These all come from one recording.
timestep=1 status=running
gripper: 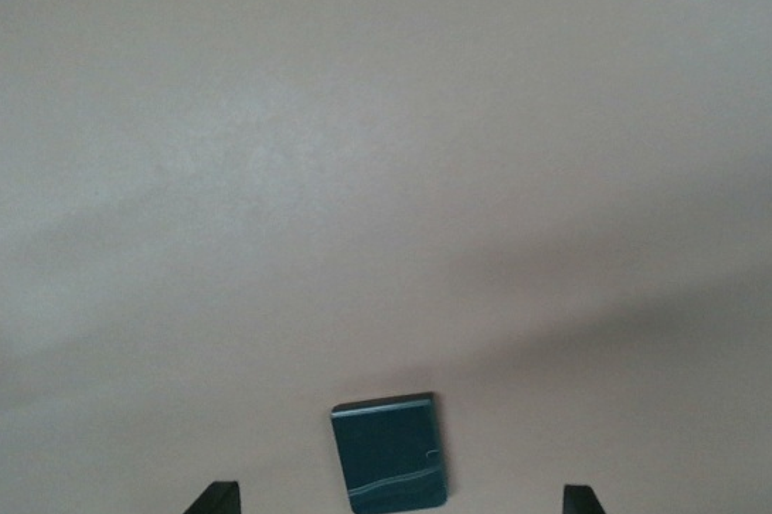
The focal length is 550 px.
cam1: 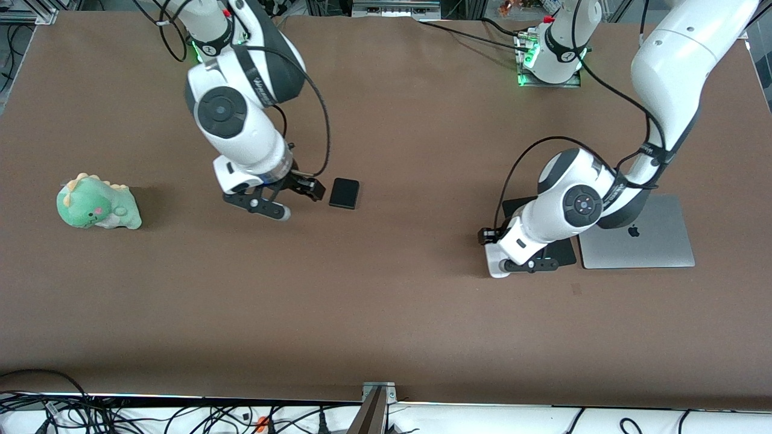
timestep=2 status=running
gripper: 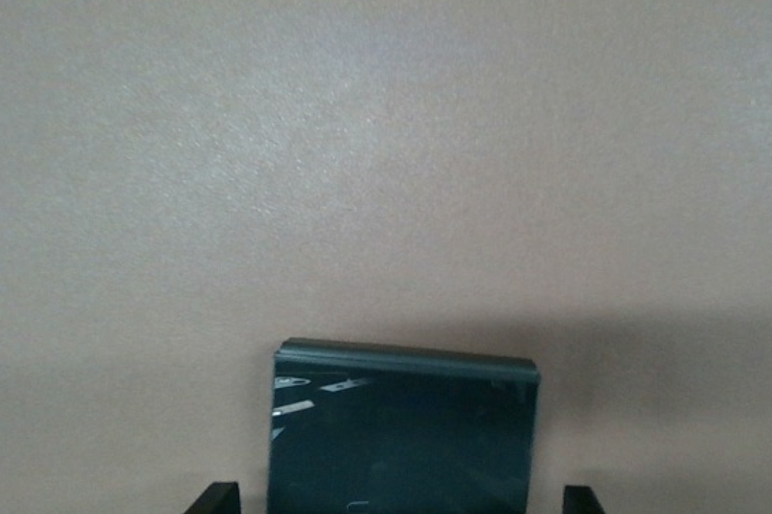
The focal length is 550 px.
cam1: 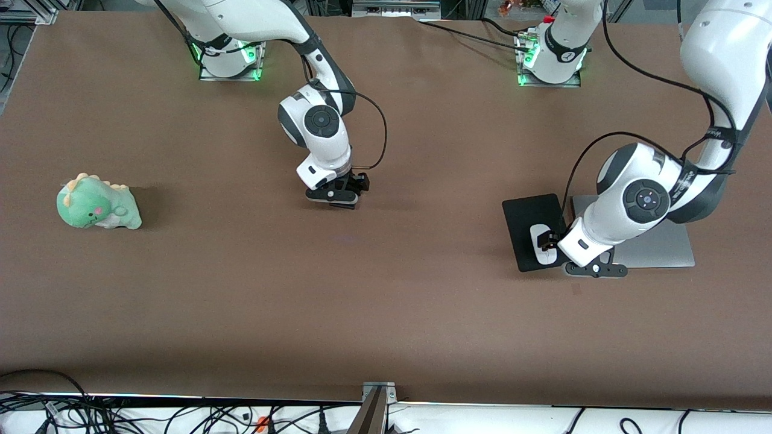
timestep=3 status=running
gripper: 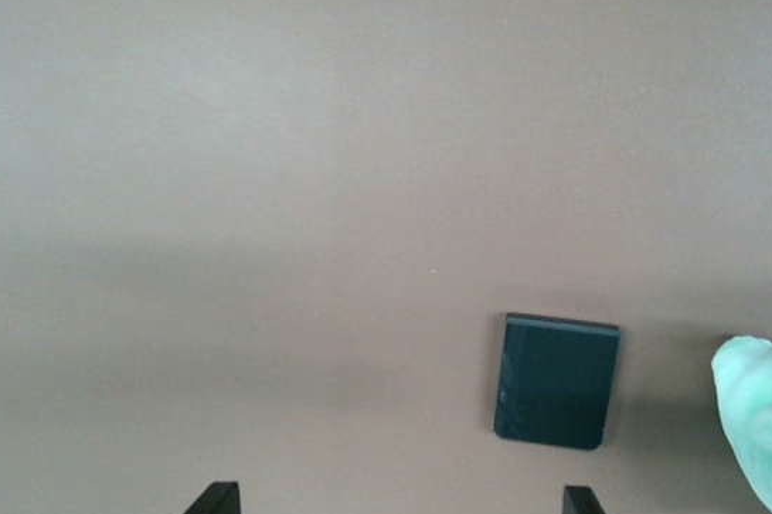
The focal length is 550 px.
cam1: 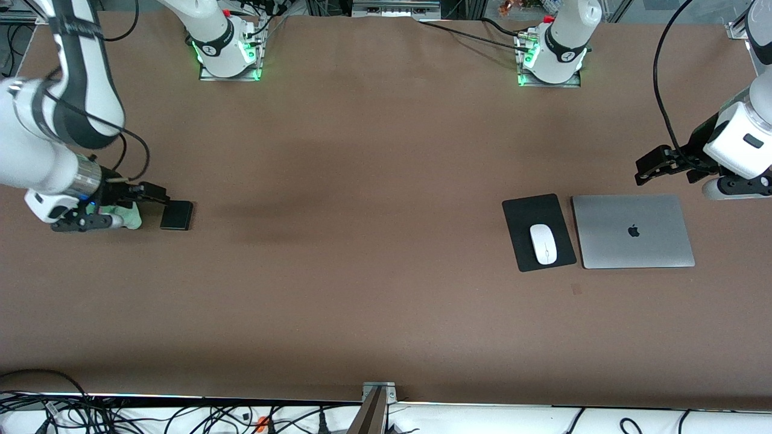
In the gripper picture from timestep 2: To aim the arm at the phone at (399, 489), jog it 0.1 cm to the left and 0.8 cm up.
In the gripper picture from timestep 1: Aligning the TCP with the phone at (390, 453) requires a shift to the left.
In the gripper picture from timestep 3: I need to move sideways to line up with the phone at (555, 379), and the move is 8.6 cm to the right.
